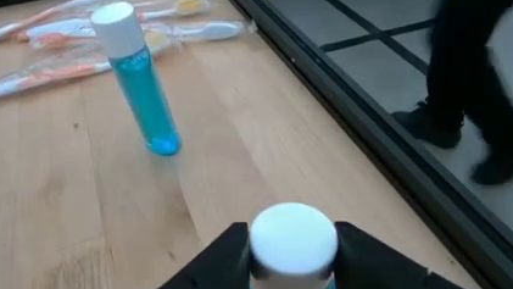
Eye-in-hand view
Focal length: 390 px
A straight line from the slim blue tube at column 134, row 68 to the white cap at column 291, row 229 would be 150 mm long.
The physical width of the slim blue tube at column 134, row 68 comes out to 21 mm.
